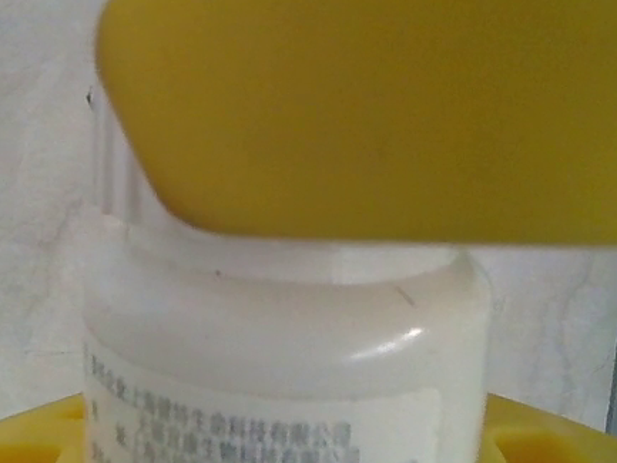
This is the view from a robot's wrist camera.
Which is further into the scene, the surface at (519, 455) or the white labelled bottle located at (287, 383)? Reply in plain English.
That's the surface at (519, 455).

